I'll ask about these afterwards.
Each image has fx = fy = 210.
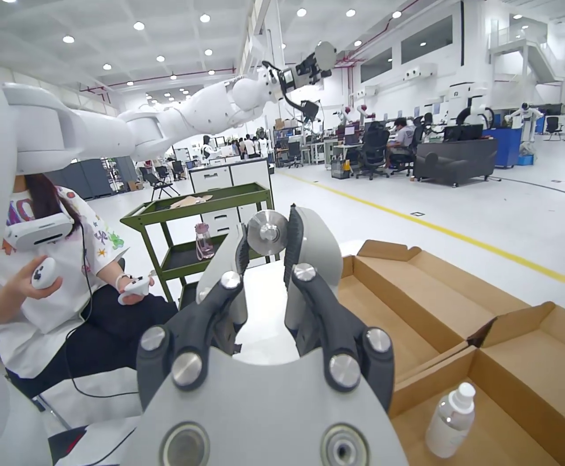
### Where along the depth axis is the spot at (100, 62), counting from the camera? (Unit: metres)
4.91m

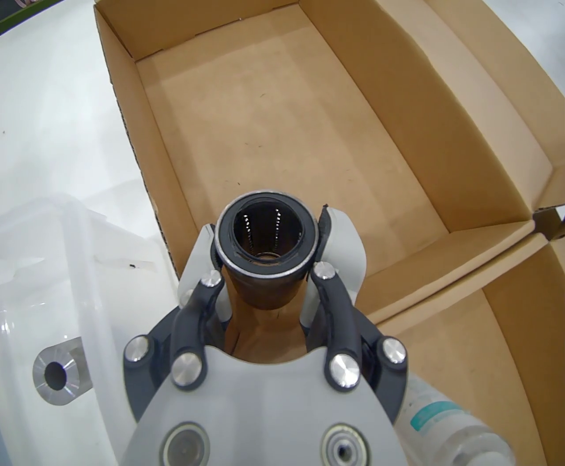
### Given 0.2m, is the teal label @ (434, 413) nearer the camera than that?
yep

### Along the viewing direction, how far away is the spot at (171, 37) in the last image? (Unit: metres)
0.21m

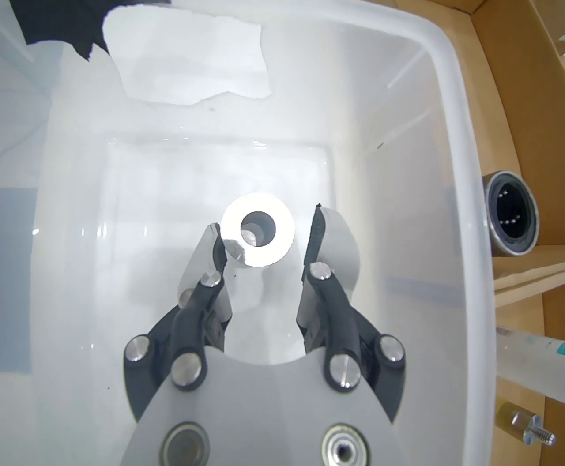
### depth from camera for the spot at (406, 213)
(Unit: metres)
0.10m

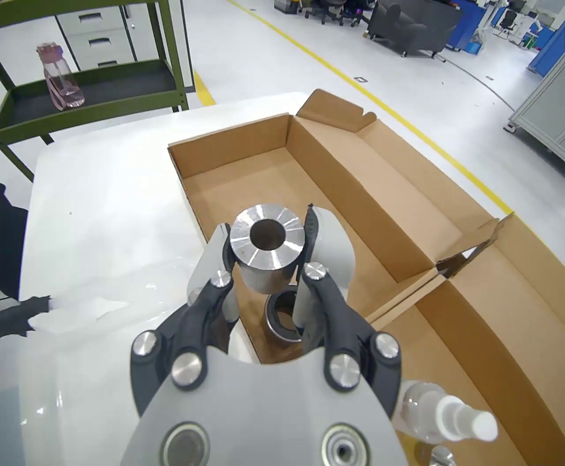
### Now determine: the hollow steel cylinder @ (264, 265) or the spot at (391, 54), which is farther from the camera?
the spot at (391, 54)

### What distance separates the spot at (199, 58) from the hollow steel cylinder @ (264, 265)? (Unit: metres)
2.69m

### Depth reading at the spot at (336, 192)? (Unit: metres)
0.33m

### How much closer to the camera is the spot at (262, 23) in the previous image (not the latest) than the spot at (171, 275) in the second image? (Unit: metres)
0.10m

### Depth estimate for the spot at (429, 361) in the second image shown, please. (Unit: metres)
0.16m

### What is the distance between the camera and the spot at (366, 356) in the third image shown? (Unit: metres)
0.07m

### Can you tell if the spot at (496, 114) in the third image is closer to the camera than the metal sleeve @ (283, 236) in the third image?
nope

